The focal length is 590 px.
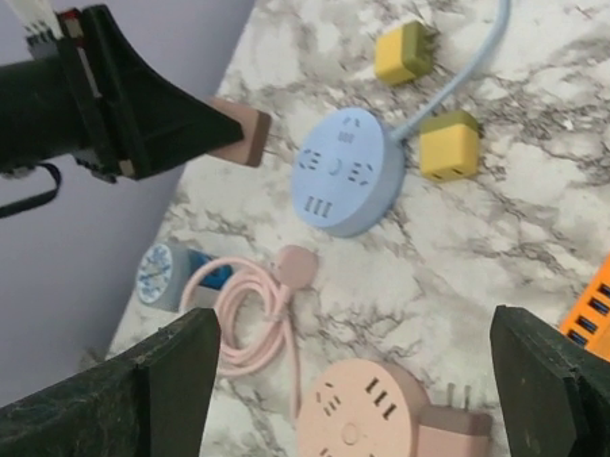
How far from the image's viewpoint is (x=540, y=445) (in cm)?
10.3

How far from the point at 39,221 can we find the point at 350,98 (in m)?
0.390

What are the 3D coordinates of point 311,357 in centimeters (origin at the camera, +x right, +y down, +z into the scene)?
(0.7, 11.0, 49.9)

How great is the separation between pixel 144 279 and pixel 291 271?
164mm

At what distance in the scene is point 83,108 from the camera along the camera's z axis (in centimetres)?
35.0

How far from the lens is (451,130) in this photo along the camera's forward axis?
1.394ft

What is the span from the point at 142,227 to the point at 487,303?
509mm

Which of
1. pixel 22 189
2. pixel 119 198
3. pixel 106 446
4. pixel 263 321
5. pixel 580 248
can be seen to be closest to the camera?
pixel 106 446

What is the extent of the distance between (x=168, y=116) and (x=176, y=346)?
0.954 feet

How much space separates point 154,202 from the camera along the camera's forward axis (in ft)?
2.551

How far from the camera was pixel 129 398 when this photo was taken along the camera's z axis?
3.84 inches

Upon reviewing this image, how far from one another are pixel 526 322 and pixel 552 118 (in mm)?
316

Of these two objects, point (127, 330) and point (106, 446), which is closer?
point (106, 446)

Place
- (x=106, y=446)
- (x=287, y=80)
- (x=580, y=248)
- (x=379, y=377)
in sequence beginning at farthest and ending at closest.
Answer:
(x=287, y=80)
(x=379, y=377)
(x=580, y=248)
(x=106, y=446)

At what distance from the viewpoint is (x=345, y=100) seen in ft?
1.836

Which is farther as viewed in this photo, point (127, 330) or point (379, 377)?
point (127, 330)

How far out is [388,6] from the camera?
0.556 metres

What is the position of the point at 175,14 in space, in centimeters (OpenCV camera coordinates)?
(-15.1, -25.4, 72.7)

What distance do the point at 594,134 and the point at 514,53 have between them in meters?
0.102

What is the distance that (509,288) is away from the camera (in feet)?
1.258

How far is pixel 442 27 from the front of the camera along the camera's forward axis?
0.497 metres

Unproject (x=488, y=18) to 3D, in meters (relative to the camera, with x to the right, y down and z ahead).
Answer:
(0.149, -0.171, 0.464)

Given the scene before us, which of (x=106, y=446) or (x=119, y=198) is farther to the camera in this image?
(x=119, y=198)
